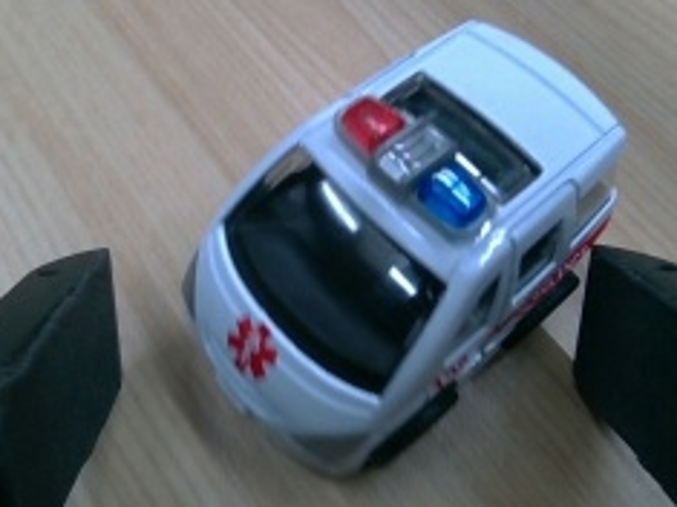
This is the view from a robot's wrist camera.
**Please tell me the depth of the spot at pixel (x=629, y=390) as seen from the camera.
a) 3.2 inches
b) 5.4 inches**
a) 3.2 inches

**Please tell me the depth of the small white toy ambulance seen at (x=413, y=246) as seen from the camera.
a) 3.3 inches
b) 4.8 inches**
a) 3.3 inches

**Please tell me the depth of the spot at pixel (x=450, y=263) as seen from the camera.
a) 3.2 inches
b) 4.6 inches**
a) 3.2 inches

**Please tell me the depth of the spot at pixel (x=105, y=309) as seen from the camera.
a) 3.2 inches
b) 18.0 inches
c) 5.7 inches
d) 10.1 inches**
a) 3.2 inches

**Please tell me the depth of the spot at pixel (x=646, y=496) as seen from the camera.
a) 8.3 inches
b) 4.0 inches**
b) 4.0 inches

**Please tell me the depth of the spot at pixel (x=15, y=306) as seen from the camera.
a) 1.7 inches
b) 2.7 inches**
b) 2.7 inches

